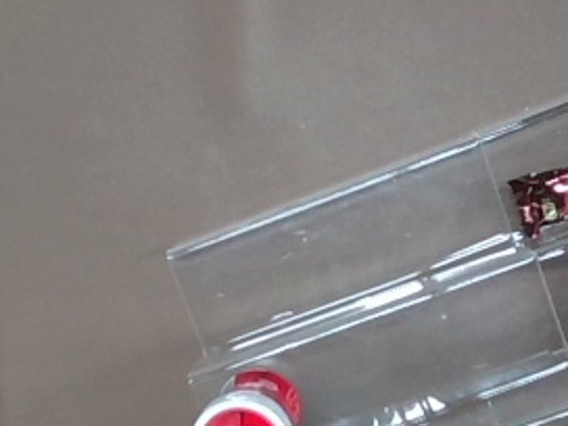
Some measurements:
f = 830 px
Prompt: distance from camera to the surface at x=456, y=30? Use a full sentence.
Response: The estimated depth of the surface at x=456, y=30 from the camera is 55 cm.

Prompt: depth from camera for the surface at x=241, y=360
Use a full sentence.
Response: The scene depth at the surface at x=241, y=360 is 56 cm.

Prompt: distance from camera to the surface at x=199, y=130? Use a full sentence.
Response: From where the picture was taken, the surface at x=199, y=130 is about 57 cm away.

